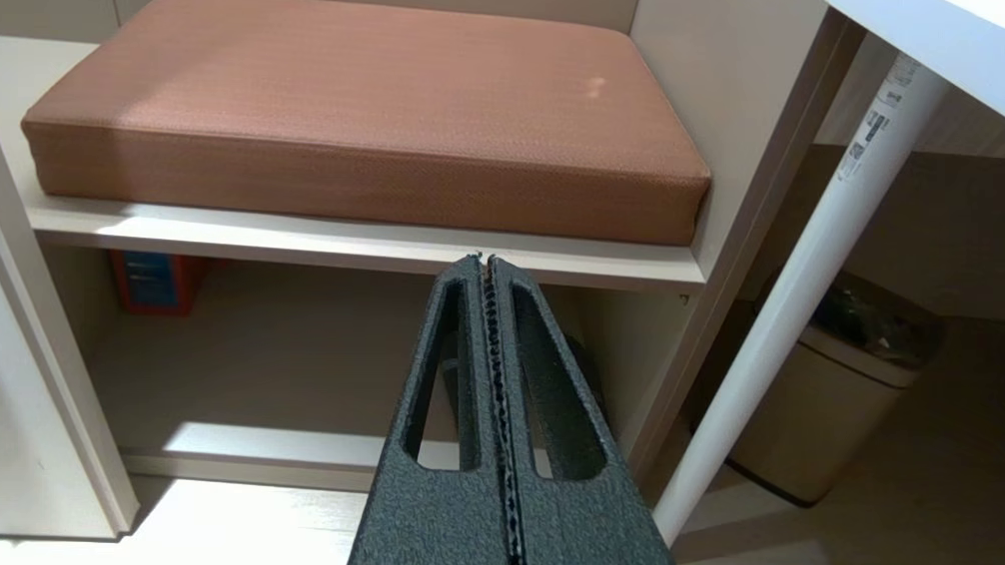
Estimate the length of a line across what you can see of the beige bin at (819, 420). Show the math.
True size ≈ 32.3 cm
Endpoints: (775, 491), (897, 297)
Size in the image = √((897 − 775)² + (491 − 297)²) = 229 px
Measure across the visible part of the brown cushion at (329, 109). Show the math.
True size ≈ 67.3 cm
Endpoints: (53, 87), (688, 138)
Size in the image = √((688 − 53)² + (138 − 87)²) = 637 px
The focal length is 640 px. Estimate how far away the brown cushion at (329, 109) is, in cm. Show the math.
Distance = focal length × true size / size in the image = 640 × 67.3 / 637 = 67.6 cm
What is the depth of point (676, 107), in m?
0.753
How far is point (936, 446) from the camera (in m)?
1.049
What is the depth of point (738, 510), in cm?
93.9
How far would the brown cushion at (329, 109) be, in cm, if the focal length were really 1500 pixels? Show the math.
Distance = focal length × true size / size in the image = 1500 × 67.3 / 637 = 158.5 cm
